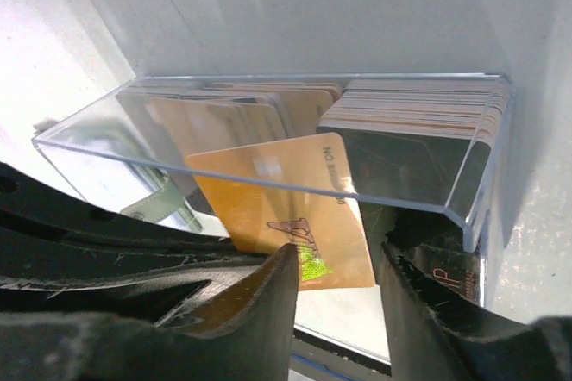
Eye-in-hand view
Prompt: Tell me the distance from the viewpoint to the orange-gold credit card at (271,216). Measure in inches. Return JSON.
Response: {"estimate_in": 5.4}

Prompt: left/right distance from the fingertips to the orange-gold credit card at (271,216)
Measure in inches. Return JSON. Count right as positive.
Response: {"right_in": -1.0}

